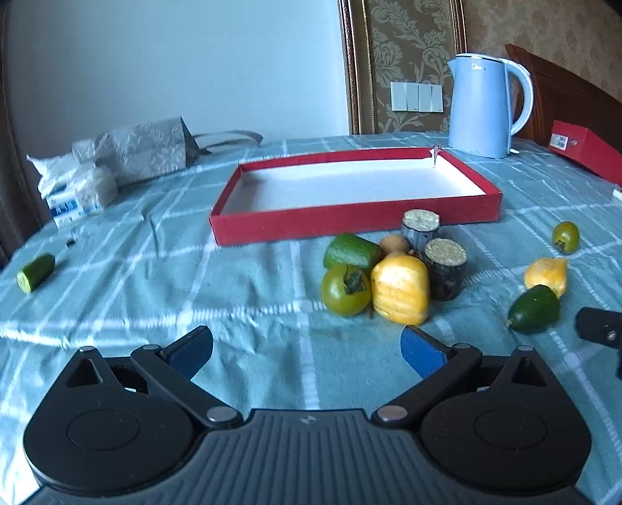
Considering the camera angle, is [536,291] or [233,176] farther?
[233,176]

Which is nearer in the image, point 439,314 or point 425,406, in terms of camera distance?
point 425,406

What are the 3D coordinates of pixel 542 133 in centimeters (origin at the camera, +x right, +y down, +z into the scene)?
(81.7, -43.8, 69.4)

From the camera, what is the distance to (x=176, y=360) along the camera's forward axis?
3.84 inches

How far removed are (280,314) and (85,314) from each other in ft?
0.622

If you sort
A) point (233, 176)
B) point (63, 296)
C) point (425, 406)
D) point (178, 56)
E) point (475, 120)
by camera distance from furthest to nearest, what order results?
point (178, 56) → point (475, 120) → point (233, 176) → point (63, 296) → point (425, 406)

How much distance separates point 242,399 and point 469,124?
2.100ft

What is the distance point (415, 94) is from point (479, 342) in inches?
31.25

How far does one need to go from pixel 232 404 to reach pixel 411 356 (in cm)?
9.7

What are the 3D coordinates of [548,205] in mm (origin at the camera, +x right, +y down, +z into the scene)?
(353, -78, 313)

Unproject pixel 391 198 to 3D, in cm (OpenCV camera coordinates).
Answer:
(10.1, -7.3, 34.0)

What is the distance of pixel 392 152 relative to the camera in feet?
1.363

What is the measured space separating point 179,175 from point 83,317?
0.397 metres

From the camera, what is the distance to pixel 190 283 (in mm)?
240

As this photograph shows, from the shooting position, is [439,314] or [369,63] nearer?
[439,314]

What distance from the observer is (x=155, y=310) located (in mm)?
211

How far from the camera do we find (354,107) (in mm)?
715

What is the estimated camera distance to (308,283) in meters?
0.226

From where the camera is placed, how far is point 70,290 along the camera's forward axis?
24.4 centimetres

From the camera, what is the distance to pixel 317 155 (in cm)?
41.5

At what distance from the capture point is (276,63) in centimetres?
66.9

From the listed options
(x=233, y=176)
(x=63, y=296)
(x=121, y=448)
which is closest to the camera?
(x=121, y=448)

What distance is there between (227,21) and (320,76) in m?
0.324
